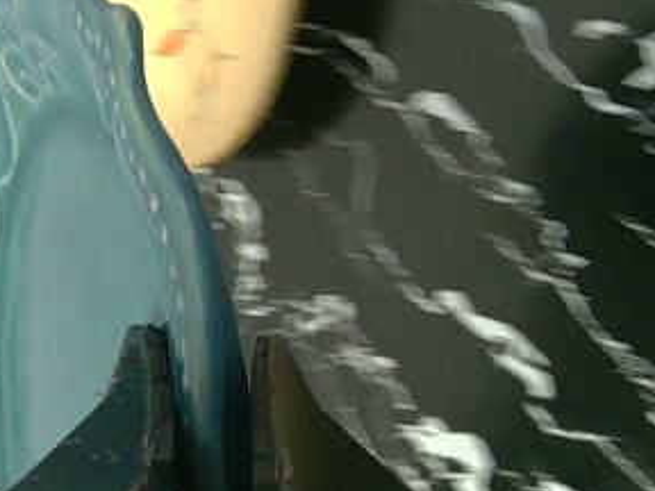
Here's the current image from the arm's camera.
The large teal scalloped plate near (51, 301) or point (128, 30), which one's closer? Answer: Point (128, 30).
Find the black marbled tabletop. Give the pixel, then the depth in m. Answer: (585, 96), 0.286 metres
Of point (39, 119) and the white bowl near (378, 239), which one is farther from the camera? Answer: The camera can't see the white bowl from here.
